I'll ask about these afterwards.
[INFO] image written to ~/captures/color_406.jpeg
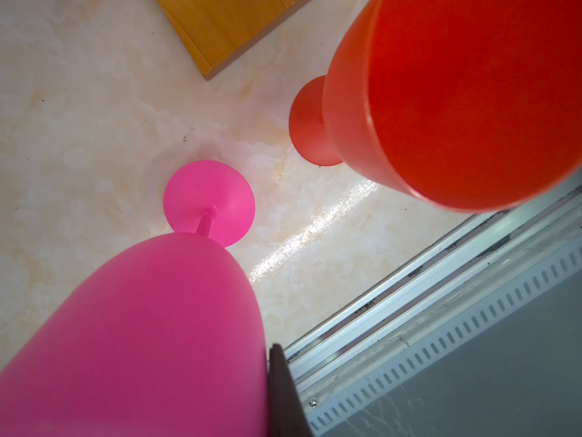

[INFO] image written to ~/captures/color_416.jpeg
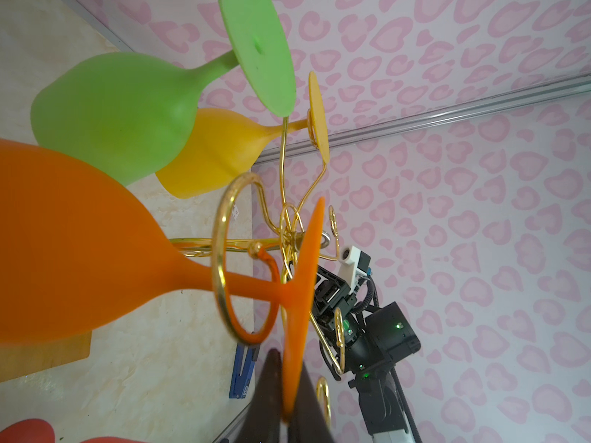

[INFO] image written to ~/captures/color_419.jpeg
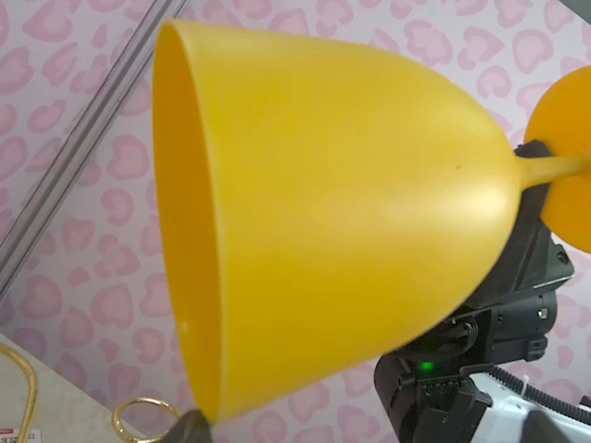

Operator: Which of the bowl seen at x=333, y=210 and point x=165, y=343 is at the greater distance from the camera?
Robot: point x=165, y=343
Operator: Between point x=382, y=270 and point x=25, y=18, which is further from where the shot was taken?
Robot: point x=25, y=18
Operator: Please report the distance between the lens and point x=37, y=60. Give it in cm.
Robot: 60.4
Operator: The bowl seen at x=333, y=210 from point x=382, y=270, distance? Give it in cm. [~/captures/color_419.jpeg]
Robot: 1.8
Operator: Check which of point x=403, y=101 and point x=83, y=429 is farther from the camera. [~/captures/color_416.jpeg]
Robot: point x=403, y=101
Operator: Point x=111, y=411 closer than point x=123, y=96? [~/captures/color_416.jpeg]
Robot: No.
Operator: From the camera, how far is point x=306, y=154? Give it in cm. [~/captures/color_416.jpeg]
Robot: 86.9
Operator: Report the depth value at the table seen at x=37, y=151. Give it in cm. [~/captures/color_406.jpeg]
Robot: 19.8
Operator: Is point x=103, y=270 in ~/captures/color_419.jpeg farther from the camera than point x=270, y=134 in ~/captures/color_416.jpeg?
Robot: Yes.
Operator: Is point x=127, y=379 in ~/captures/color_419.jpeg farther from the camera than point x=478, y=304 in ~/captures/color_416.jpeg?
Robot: Yes.
